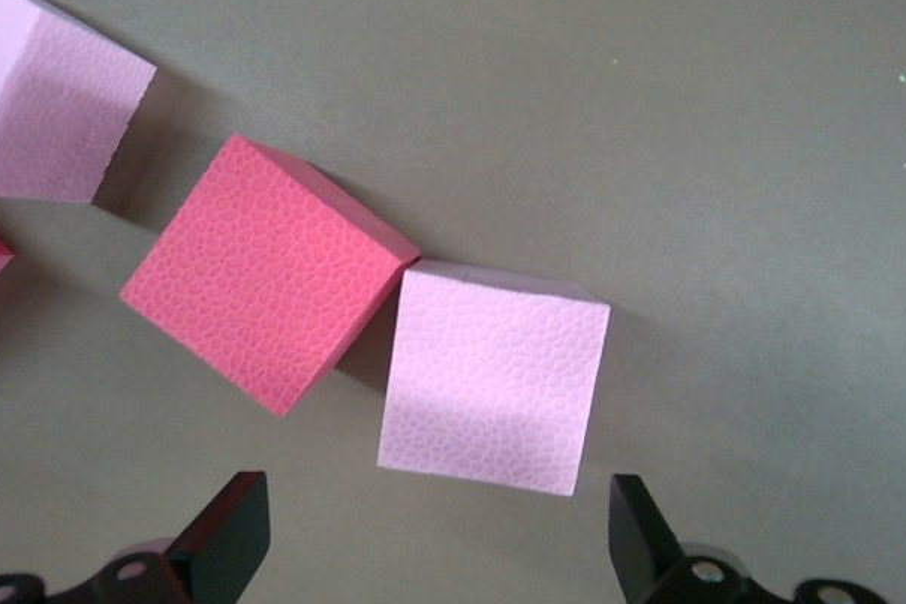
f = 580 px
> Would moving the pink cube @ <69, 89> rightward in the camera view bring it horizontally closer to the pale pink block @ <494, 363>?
yes
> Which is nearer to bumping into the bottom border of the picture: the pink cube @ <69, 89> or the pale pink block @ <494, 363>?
the pale pink block
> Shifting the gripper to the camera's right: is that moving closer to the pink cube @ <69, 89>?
no
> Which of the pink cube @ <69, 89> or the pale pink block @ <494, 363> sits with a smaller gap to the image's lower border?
the pale pink block
